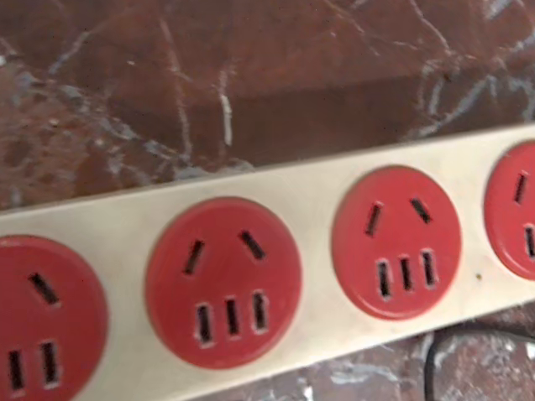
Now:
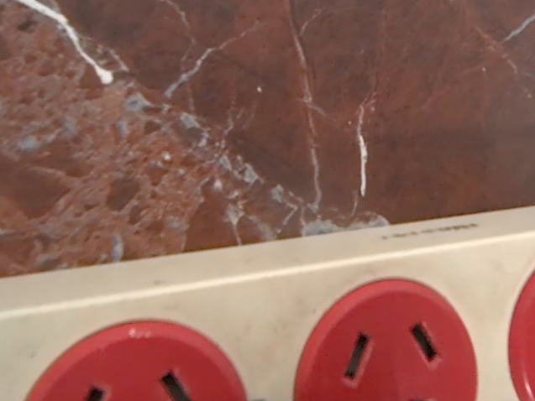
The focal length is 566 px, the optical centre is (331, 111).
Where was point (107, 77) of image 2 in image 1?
[0, 60]
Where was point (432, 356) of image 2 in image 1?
[260, 256]
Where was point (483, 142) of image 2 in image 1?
[335, 94]
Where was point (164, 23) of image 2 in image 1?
[45, 14]
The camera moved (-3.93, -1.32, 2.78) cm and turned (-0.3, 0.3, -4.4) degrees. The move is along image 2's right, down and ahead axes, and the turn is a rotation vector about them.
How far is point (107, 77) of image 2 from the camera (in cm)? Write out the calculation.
Same point in image 1: (0, 60)
Lens distortion: small
Corrected for the turn = (0, 60) rotated by (0.3, -0.3, 4.4) degrees = (1, 31)
Disparity in x = 1 - 107 = -106 px
Pixels from centre = 1 - 331 = -330 px
Depth = (focal length × move right - pixels from centre × move ahead) / disparity = (566 × (-3.93) - (-330) × 2.78) / (-106) = (-2224.38 - (-917.4)) / (-106) = -1306.98 / (-106) = 12.3 cm
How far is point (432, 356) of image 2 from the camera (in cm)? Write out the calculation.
Same point in image 1: (260, 256)
Lens distortion: small, but non-square pixels can throw off triangulation
Estimated depth ≈ 10.8 cm
